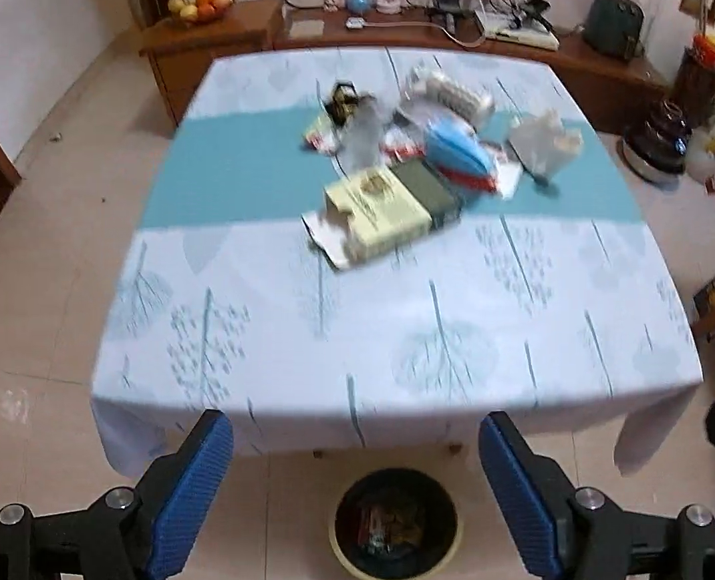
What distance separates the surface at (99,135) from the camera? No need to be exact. I'd estimate 175 cm.
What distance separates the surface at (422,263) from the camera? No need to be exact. I'd estimate 42 cm.
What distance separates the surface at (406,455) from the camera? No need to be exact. I'd estimate 95 cm.
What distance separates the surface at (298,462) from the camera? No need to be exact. I'd estimate 95 cm.
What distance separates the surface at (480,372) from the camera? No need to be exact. I'd estimate 36 cm.
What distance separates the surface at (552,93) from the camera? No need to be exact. I'd estimate 63 cm.
